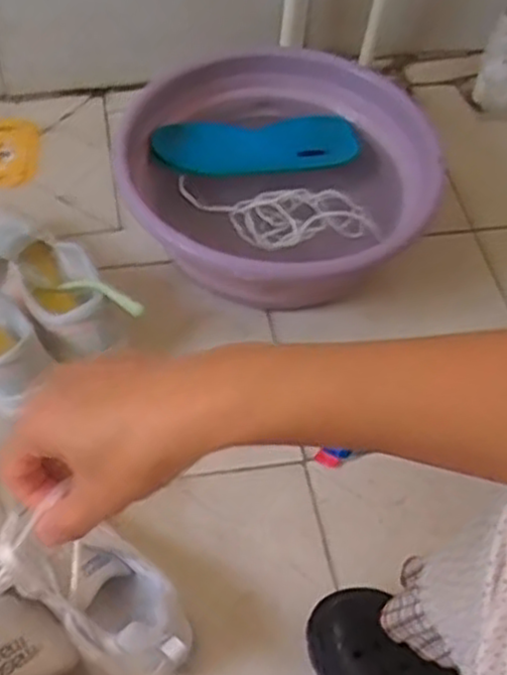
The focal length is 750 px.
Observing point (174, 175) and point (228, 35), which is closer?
point (174, 175)

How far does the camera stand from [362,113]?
99.4 cm

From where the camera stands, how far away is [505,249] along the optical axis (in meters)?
1.001

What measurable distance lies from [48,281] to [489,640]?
65.6 cm

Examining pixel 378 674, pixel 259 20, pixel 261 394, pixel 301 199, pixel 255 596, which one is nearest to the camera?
pixel 261 394

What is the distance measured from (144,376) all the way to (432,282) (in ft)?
2.544

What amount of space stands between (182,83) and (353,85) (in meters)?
0.217

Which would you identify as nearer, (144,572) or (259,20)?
(144,572)

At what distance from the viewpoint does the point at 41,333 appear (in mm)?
807

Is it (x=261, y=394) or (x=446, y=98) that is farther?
(x=446, y=98)

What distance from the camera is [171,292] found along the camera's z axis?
3.120 feet

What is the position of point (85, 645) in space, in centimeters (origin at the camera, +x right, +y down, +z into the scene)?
(-8.5, 15.6, 36.9)

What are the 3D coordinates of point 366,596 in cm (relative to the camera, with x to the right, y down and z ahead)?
(10.2, 23.8, 68.9)

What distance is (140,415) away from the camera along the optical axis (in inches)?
11.92

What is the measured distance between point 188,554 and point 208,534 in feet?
0.092

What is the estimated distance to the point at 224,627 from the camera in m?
0.730

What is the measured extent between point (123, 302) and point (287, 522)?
0.280 metres

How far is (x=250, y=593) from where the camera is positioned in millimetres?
736

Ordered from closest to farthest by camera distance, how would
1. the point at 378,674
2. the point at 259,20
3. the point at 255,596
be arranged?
the point at 378,674 → the point at 255,596 → the point at 259,20

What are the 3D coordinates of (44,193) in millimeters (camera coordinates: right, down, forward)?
(-281, -192, 1006)

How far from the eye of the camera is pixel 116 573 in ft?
2.200

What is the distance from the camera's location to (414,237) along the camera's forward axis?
0.993 m

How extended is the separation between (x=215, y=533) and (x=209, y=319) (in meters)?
0.306
